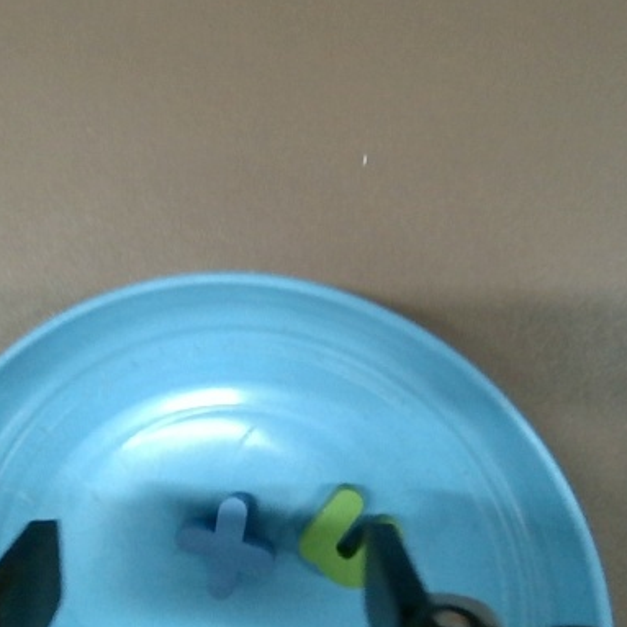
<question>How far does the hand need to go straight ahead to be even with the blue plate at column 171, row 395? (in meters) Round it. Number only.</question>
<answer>0.03</answer>
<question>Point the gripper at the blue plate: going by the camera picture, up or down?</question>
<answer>up</answer>
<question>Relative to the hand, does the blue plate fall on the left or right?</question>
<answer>left</answer>
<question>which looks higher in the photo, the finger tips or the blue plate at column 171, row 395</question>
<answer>the blue plate at column 171, row 395</answer>
